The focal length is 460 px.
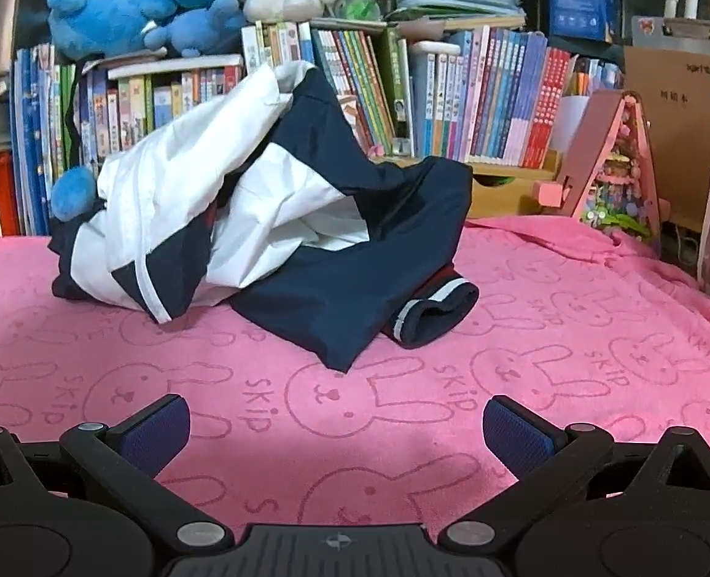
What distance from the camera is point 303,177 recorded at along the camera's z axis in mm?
326

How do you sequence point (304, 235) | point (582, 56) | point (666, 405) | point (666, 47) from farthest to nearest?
point (582, 56) → point (666, 47) → point (304, 235) → point (666, 405)

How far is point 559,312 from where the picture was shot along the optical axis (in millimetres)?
407

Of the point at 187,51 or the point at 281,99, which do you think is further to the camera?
the point at 187,51

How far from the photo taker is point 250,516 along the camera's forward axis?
19.1 cm

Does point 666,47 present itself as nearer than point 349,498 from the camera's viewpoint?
No

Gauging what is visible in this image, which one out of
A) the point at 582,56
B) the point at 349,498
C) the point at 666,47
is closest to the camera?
the point at 349,498

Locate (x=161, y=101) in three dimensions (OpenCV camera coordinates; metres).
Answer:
(-0.279, -0.273, 0.590)

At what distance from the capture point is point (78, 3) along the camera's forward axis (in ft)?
1.51

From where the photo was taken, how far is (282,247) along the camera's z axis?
34.7cm

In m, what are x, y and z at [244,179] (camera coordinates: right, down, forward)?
(-0.080, -0.079, 0.321)

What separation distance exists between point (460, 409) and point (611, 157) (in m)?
0.46

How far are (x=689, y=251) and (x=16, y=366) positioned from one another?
2.768 feet

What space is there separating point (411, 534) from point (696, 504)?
1.87 inches

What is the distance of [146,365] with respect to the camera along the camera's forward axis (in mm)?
293

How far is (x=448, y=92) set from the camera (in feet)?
2.06

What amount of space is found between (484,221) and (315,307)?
1.251 ft

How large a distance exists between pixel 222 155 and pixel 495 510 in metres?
0.29

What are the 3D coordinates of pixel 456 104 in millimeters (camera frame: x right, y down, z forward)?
(151, -272, 638)

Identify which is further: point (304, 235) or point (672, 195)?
point (672, 195)

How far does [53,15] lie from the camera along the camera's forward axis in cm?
47.2

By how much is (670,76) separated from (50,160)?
35.33 inches

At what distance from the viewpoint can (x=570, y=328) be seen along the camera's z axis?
0.38 metres
